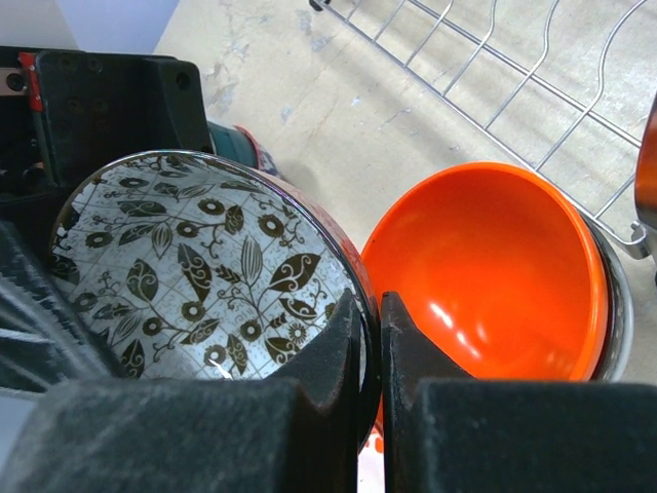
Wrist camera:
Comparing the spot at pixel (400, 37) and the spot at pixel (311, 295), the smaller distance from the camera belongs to the spot at pixel (311, 295).
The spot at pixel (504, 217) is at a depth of 7.1 inches.
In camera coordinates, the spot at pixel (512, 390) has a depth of 1.3 inches.
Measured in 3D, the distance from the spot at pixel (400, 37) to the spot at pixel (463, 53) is 2.5 inches.
